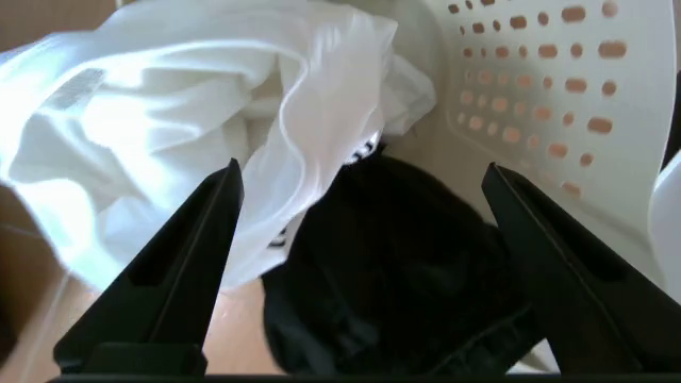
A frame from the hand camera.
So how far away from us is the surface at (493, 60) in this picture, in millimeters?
Looks like 443 mm.
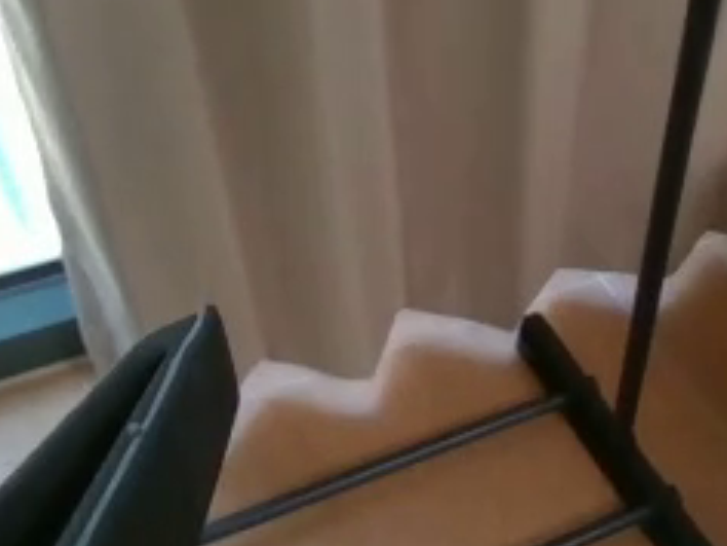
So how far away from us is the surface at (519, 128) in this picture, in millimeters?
Looks like 958 mm.
